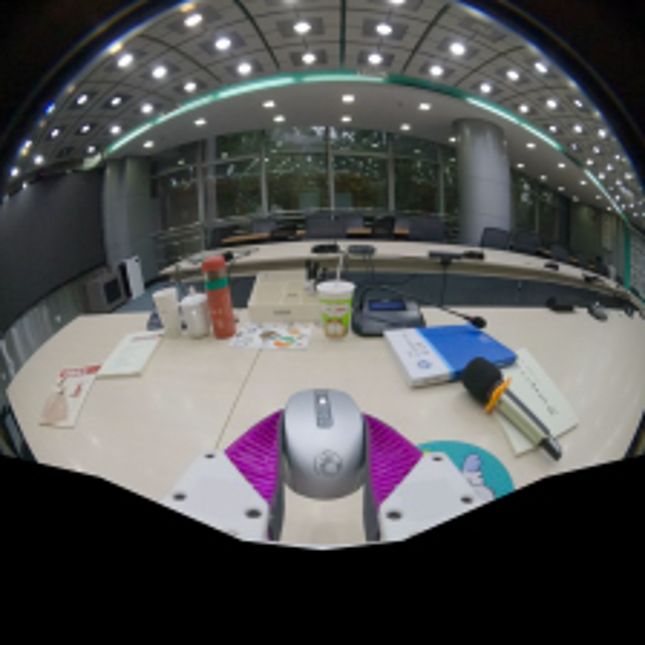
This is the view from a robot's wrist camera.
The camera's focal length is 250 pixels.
1. Guess how far pixel (145, 493) is from the lens.
A: 0.7 feet
B: 1.1 feet
A: 0.7 feet
2. Is it the case that pixel (470, 459) is closer to the camera than pixel (329, 154)?
A: Yes
B: No
A: Yes
3. Tell me the distance from the camera to pixel (214, 234).
A: 29.4 feet
B: 13.6 feet
C: 63.7 feet
B: 13.6 feet
4. farther from camera: pixel (326, 249) or pixel (476, 185)?
A: pixel (326, 249)
B: pixel (476, 185)
B: pixel (476, 185)
